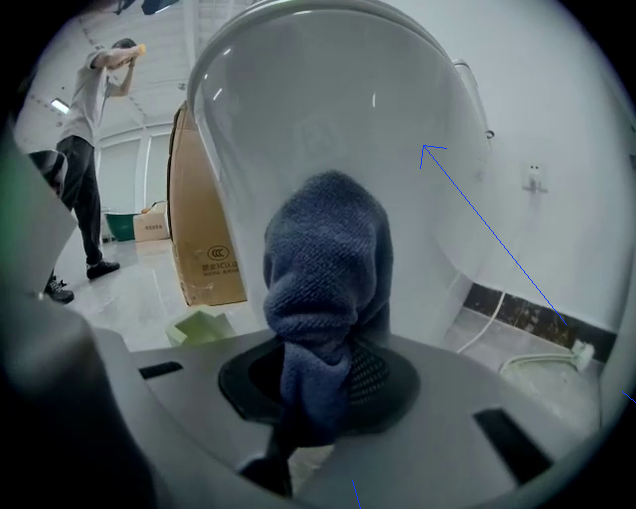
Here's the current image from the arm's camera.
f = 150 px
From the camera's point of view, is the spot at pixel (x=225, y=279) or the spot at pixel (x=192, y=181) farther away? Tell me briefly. Farther: the spot at pixel (x=225, y=279)
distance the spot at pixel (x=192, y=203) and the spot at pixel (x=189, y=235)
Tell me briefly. About 8.8 cm apart.
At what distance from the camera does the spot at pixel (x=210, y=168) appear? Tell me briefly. Approximately 33.5 cm.
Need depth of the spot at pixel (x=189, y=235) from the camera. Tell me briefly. The depth is 34.4 cm.
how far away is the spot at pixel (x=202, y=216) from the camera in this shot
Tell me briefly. Depth: 35.4 cm.
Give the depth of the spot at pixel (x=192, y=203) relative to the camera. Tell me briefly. Estimated at 33.4 cm.
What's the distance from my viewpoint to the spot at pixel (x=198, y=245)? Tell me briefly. I'd estimate 36.2 cm.
